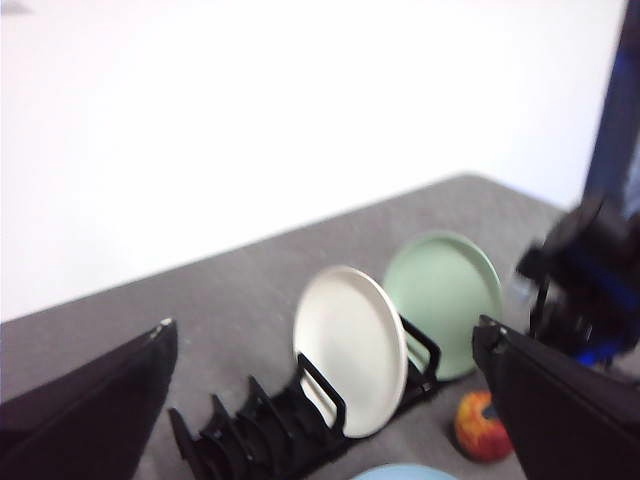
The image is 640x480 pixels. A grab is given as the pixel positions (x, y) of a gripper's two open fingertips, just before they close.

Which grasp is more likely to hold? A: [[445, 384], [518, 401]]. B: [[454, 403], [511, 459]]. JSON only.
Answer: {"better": "B", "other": "misses"}

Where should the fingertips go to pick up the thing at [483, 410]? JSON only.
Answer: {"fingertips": [[439, 420], [518, 442]]}

